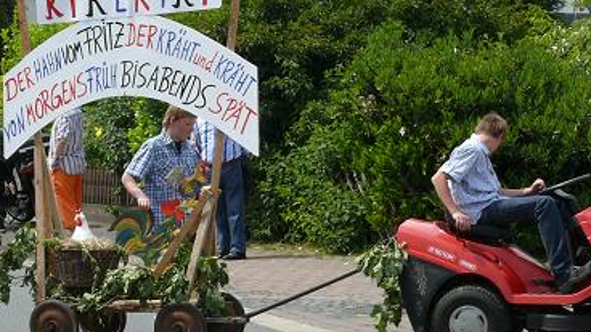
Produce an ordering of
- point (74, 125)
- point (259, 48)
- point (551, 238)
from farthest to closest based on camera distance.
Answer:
point (259, 48) → point (74, 125) → point (551, 238)

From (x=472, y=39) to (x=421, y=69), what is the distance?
4.27m

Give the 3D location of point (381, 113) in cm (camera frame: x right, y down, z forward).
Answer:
(81, -50, 1886)

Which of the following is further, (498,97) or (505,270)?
(498,97)

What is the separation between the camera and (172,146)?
43.9ft

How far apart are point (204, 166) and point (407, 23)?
9.55m

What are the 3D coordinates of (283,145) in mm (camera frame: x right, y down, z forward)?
(-128, -222, 21283)

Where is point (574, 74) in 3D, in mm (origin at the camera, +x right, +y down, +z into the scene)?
(2620, -861, 18892)

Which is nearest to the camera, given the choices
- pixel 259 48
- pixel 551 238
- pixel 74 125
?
pixel 551 238

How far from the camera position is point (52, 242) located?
1232 centimetres

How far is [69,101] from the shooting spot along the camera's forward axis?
12.5m

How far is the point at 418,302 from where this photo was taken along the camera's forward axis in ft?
39.1

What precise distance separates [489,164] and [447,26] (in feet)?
35.1

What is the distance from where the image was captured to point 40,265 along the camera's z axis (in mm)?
12372

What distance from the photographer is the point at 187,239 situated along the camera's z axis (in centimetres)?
1255

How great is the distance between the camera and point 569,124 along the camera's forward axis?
1826 cm

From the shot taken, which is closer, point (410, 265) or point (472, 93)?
point (410, 265)

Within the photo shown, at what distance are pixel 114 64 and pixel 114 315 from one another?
1581 mm

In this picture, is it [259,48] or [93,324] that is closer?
[93,324]

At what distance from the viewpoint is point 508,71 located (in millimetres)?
18604

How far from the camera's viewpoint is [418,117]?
18.6m

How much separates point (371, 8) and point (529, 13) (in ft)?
32.8

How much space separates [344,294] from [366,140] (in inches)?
130
